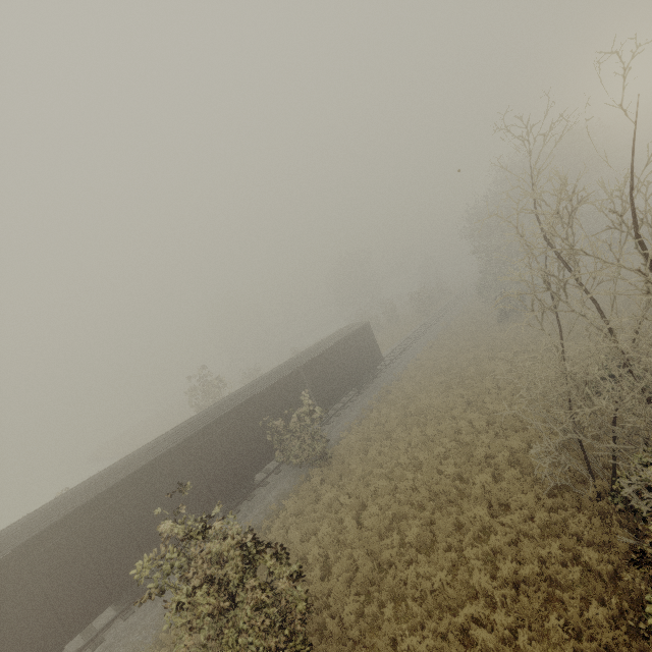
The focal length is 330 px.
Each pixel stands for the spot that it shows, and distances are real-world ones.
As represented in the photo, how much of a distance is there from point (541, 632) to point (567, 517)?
11.6 ft

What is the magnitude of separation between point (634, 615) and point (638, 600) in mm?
1076

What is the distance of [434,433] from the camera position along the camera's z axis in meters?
16.7

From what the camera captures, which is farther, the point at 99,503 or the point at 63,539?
the point at 99,503

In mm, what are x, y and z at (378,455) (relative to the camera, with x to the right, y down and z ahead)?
(2756, 6823, 17125)

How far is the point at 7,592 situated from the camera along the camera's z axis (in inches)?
390

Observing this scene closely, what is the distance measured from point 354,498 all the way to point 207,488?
6.68m

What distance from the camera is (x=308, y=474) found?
1784 cm

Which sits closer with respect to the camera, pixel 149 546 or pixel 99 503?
pixel 99 503

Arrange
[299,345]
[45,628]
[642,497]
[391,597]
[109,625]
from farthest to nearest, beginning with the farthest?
[299,345]
[109,625]
[45,628]
[391,597]
[642,497]

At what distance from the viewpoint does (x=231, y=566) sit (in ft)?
20.9

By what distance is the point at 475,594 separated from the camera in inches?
351

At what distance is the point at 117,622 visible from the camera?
40.1 ft

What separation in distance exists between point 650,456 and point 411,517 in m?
7.56

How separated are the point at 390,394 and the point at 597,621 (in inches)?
670

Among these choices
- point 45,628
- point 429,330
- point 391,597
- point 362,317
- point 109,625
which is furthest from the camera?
point 362,317

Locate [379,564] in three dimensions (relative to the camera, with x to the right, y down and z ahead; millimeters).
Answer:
(1792, 8004, 10922)

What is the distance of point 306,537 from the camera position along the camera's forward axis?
1338 centimetres

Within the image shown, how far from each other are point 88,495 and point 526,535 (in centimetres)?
1506

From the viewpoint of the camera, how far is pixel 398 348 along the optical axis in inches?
1345

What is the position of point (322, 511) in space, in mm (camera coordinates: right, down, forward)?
(-157, 8203, 14383)

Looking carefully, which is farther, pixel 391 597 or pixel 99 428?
pixel 99 428
